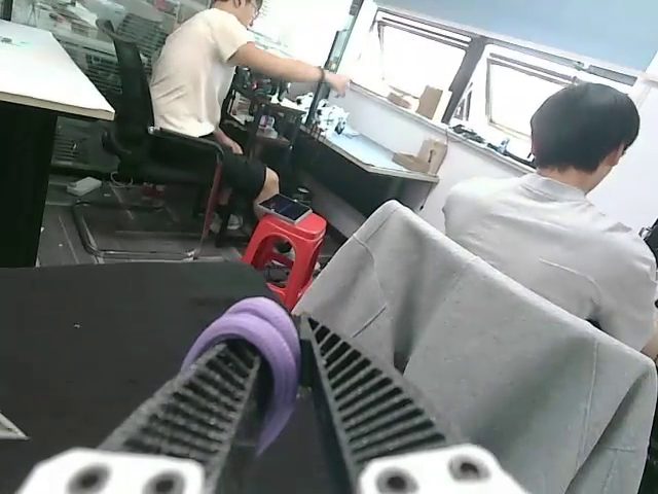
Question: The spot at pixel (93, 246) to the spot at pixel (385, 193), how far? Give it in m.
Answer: It comes to 1.62 m.

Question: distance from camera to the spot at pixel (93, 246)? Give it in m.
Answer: Estimated at 1.98 m.

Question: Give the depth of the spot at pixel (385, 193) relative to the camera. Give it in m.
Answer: That's 2.82 m.

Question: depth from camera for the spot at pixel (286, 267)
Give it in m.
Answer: I'd estimate 2.29 m.

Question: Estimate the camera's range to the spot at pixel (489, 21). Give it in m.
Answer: It's about 2.59 m away.

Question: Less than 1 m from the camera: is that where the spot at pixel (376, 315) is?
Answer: yes

